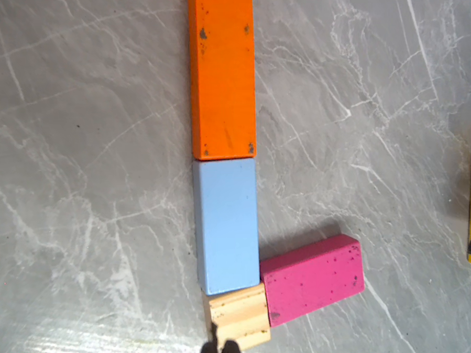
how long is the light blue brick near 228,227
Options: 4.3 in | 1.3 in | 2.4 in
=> 2.4 in
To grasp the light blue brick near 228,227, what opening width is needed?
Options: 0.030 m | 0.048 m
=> 0.030 m
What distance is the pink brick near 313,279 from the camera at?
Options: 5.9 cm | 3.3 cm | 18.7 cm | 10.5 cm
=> 18.7 cm
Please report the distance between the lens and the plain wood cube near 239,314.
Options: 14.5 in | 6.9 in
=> 6.9 in
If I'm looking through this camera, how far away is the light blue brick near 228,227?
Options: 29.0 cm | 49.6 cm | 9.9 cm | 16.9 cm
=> 16.9 cm
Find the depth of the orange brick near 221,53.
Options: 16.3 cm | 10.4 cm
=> 16.3 cm
